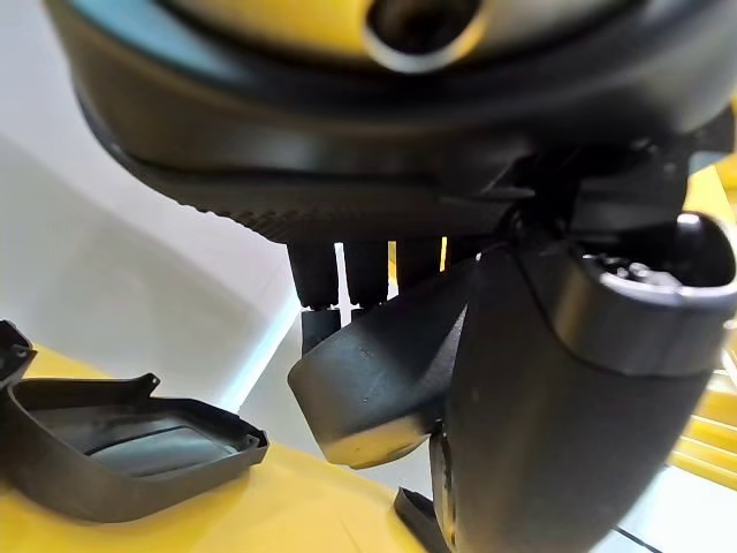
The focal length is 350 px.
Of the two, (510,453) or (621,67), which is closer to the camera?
(621,67)

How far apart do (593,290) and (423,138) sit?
3.8 centimetres

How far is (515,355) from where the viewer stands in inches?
2.86

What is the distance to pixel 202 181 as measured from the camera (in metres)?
0.061

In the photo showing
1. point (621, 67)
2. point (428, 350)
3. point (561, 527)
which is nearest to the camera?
point (621, 67)

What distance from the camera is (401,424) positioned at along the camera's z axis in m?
0.105

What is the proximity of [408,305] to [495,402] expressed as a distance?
43 millimetres

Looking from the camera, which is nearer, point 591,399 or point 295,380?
point 591,399

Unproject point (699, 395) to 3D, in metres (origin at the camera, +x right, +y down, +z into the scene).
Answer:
(0.055, 0.018, 0.061)

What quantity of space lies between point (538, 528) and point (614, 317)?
0.163ft

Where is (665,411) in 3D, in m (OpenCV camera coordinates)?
(0.050, 0.021, 0.063)

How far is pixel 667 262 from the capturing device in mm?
62

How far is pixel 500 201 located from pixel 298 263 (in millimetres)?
72

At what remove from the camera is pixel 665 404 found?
0.206ft

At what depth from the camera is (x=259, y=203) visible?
0.064 m

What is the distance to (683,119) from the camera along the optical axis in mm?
53

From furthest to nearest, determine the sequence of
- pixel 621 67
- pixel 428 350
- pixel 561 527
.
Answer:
1. pixel 428 350
2. pixel 561 527
3. pixel 621 67

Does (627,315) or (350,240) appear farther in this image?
(350,240)

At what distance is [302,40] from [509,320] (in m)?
0.060

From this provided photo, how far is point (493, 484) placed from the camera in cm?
7.9

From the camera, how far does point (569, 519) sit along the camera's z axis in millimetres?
72

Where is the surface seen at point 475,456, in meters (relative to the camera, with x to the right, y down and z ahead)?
(0.021, 0.039, 0.084)

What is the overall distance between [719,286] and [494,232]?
0.039 meters
